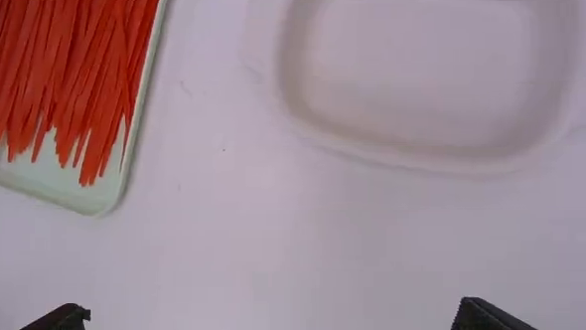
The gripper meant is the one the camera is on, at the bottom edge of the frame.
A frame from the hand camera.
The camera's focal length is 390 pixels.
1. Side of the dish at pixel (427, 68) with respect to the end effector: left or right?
right
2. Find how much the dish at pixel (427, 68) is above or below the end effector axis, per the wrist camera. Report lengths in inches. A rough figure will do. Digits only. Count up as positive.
1
